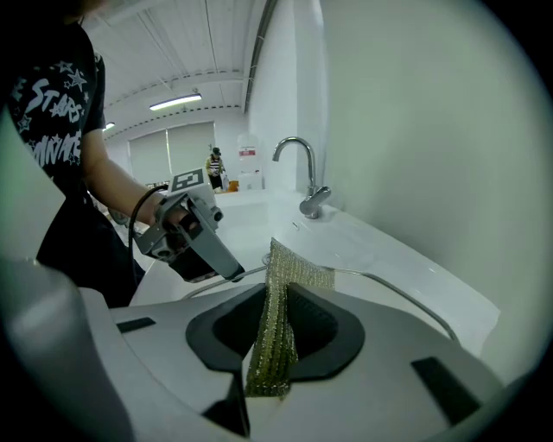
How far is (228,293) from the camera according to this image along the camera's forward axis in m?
0.083

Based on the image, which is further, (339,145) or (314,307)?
(339,145)

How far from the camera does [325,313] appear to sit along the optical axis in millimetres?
63

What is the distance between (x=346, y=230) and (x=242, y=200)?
539 mm

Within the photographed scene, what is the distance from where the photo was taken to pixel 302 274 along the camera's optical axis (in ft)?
0.412

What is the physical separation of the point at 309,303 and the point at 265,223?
1.961ft

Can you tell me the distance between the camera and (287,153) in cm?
69.8

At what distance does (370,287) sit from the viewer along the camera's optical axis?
20.9cm

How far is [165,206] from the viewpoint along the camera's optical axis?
144mm

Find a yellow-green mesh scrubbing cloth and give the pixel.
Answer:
[275, 332]

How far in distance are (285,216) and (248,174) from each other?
1.243 m

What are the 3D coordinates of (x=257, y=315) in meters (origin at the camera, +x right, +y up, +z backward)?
(-0.017, -0.076, -0.090)

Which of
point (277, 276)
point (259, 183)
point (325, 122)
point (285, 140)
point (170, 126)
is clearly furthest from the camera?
point (170, 126)

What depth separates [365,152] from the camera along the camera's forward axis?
1.302 feet

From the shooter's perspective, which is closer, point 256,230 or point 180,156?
point 256,230

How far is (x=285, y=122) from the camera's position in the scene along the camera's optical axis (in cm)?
65.1

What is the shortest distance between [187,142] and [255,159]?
10.933 feet

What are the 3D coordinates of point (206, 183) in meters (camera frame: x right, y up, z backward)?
(-0.105, 0.054, -0.175)
